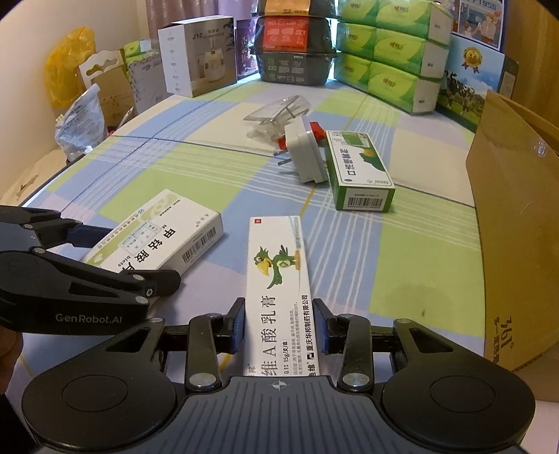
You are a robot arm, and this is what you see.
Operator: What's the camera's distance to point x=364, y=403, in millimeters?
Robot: 49 mm
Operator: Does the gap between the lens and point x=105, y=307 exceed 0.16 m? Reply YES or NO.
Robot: NO
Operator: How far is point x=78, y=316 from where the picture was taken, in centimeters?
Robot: 8.2 cm
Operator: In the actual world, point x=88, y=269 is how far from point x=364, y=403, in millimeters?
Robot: 133 mm
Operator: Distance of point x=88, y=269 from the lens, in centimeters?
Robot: 10.9 cm
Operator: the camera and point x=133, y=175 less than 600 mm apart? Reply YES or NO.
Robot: YES
